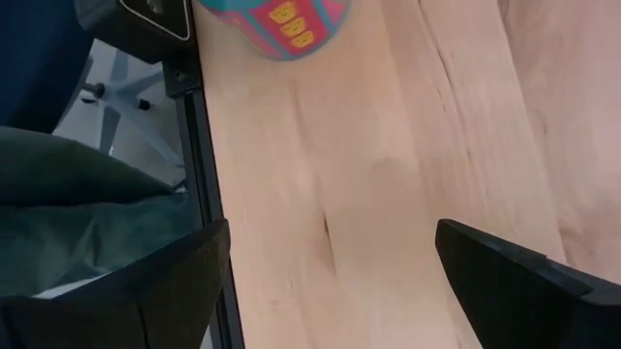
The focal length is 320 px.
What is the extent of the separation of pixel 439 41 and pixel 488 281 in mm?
104

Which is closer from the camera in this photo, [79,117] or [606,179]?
[606,179]

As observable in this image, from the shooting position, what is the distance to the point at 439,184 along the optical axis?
0.137 meters

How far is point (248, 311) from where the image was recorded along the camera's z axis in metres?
0.166

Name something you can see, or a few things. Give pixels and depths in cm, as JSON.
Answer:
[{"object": "black rail", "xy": [199, 174], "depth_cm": 18.0}]

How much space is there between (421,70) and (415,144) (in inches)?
1.31

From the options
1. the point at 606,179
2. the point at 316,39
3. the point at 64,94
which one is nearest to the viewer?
the point at 606,179

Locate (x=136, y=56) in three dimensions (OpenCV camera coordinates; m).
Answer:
(-0.093, -0.065, 0.169)

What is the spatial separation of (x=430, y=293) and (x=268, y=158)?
0.099 metres

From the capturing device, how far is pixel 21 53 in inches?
28.07

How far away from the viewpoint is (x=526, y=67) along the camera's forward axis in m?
0.127

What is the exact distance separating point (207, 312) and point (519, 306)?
0.257 ft

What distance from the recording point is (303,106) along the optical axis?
0.158 m

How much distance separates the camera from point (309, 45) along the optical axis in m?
0.151

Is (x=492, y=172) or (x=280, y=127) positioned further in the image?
(x=280, y=127)

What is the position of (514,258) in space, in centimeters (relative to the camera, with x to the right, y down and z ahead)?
(4.9, 1.9, 7.5)

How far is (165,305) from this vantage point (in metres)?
0.067

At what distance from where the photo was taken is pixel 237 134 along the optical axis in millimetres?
171
